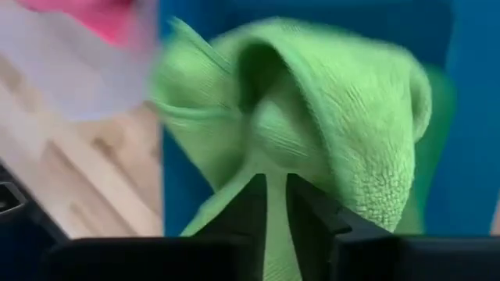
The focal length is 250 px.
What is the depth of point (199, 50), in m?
0.125
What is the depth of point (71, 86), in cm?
27.8
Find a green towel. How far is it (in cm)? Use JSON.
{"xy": [295, 97], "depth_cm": 10.8}
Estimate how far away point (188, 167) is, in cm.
19.1
